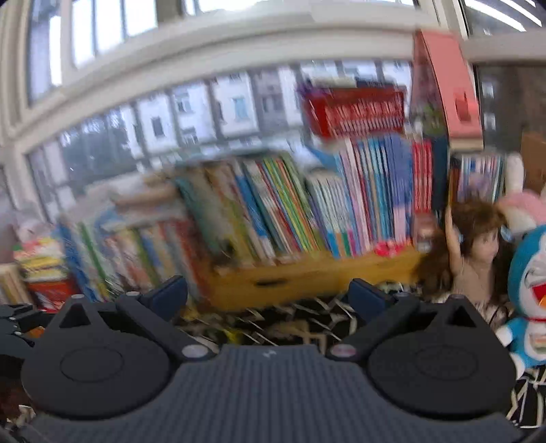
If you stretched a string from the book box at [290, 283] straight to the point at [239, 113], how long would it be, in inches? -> Around 18.0 inches.
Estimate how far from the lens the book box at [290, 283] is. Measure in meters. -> Around 0.486 meters.
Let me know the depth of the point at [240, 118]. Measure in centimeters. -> Around 65.5 centimeters.
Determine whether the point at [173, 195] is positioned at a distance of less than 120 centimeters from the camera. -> Yes.
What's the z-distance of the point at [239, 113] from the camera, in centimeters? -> Around 64.9 centimeters.
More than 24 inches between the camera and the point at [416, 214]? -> No.
